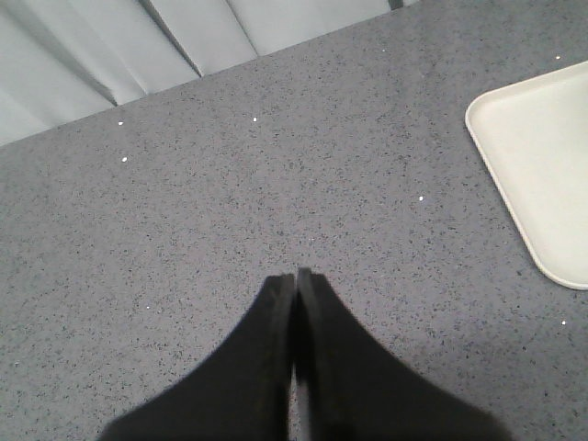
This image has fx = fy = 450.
### What's the camera's distance to pixel column 358, row 95? In inches, please. A rough figure will do. Reply in plain English.
It's 21 inches away.

### What's the camera's distance to pixel column 379, row 72? In inches, please. A rough figure will do. Reply in plain English.
It's 22 inches away.

### What's the camera's distance to pixel column 290, row 266? In inches, please. A rough figure will do. Reply in plain English.
It's 17 inches away.

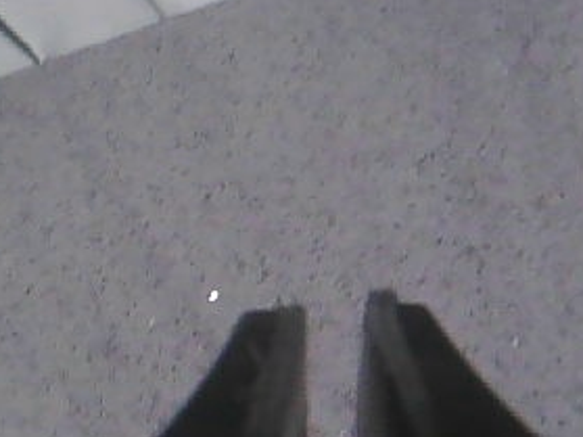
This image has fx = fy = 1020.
### What's the camera's distance to pixel column 573, row 168? In inches, please. A rough figure will do. Reply in plain English.
It's 20 inches away.

### What's the camera's distance to pixel column 383, row 210? In inches, please. A rough figure will do. Reply in plain English.
It's 21 inches away.

### What's the camera's distance to pixel column 575, row 42? In inches, please. A rough figure will do. Reply in plain English.
It's 22 inches away.

